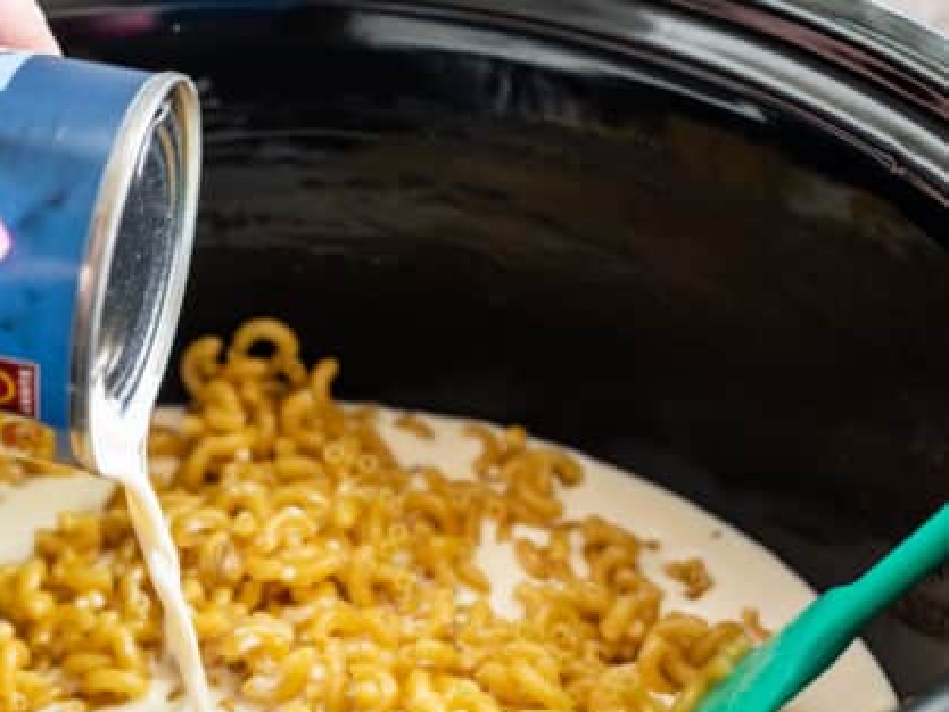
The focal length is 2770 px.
### The can rim @ 89,392 — how long is it in centimeters? Roughly is fine. Use a full sentence.
The physical length of the can rim @ 89,392 comes to roughly 7 cm.

### camera to the can rim @ 89,392 distance pls
In centimeters, please. Roughly is fine. Use a full sentence.
Seen from the camera, the can rim @ 89,392 lies at a depth of 49 cm.

